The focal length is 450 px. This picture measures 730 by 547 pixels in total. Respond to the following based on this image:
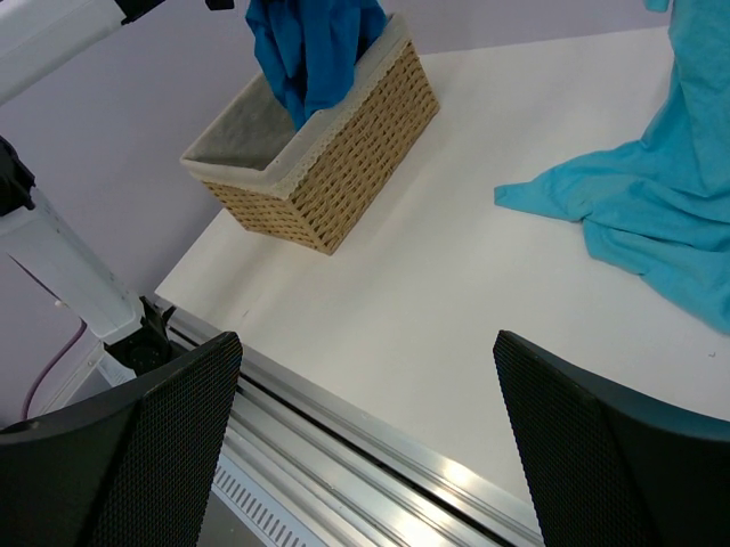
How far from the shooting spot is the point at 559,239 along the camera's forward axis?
0.525m

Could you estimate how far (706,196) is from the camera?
442 millimetres

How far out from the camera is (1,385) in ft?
2.496

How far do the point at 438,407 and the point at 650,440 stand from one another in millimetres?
428

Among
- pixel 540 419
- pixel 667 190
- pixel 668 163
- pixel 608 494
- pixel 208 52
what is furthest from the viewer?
pixel 208 52

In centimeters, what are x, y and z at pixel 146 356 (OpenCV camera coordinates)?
(-29.2, 10.2, 58.1)

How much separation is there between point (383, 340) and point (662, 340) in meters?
0.295

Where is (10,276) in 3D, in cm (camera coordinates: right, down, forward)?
(-59.6, -0.4, 73.4)

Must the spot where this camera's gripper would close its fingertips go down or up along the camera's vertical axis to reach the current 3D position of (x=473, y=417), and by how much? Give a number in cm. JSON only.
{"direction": "down", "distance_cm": 12.2}

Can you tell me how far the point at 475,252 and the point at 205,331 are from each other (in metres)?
0.454

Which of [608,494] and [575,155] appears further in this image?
[575,155]

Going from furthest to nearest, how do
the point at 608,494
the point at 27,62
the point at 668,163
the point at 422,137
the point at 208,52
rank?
1. the point at 208,52
2. the point at 422,137
3. the point at 668,163
4. the point at 27,62
5. the point at 608,494

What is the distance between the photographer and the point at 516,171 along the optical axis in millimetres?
620

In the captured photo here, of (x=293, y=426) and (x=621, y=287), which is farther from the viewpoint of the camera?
(x=293, y=426)

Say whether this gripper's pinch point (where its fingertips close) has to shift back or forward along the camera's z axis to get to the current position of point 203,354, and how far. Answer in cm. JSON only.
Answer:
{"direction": "back", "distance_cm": 3.1}

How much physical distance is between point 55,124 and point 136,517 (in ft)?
2.817

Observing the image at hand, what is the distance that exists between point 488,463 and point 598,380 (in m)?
0.365

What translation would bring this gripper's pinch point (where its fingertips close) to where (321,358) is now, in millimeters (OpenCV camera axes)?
(-62, 86, 442)

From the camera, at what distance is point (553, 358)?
0.114 m

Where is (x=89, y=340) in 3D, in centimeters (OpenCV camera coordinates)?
(-53.5, 11.8, 84.6)

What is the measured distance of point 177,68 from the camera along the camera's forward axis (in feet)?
2.793

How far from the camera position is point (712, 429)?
6.6 centimetres

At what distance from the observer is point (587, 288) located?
474 mm

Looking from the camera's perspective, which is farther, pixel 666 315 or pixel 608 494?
pixel 666 315

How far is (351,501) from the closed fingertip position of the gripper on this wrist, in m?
0.376

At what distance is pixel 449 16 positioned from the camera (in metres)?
0.849

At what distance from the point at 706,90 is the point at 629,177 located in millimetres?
100
